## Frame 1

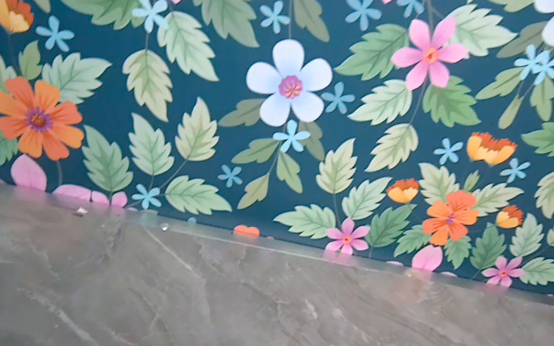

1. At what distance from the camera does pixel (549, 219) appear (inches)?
22.5 in.
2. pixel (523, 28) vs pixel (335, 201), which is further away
Pixel (335, 201).
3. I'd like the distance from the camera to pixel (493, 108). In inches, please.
19.4 in.
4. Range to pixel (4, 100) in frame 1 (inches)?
19.4 in.
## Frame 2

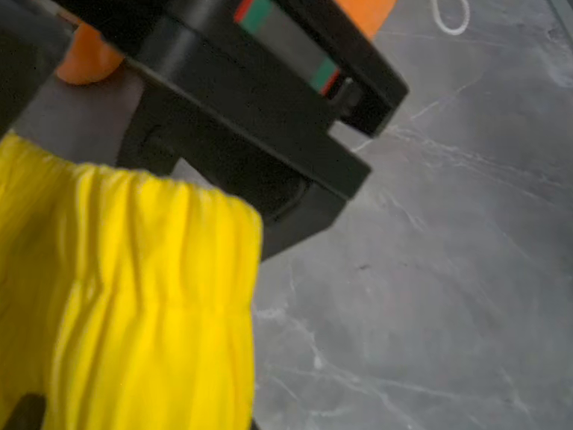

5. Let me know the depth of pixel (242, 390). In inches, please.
3.1 in.
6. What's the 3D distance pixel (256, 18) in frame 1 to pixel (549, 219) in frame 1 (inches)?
17.9 in.
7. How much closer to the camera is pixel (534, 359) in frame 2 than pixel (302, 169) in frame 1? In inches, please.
12.9 in.
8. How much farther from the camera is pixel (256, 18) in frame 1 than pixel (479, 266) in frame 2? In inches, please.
8.9 in.
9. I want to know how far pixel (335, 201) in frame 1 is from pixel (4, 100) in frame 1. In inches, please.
14.6 in.
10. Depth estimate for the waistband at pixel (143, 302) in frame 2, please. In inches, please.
2.7 in.
